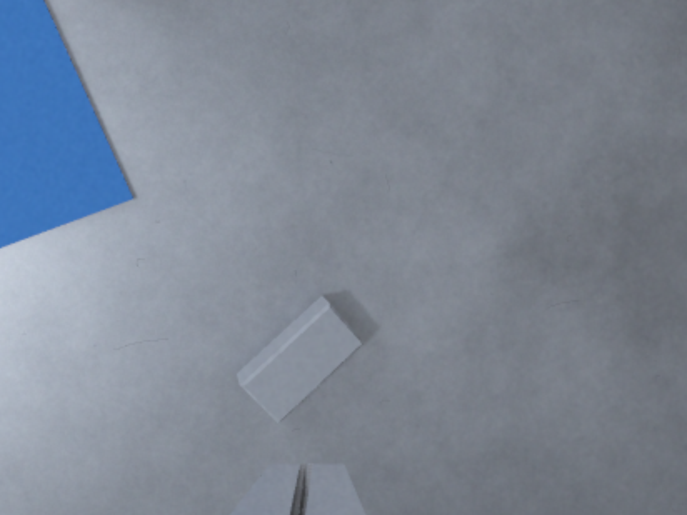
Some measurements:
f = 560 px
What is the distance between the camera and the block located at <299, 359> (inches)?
roughly 10in

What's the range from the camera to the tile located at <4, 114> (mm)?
roughly 218mm

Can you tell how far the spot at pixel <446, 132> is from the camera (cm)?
roughly 27cm

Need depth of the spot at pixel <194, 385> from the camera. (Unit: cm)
roughly 26cm

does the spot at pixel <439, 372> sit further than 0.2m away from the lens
yes

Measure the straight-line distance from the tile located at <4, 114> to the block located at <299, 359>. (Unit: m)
roughly 0.15m

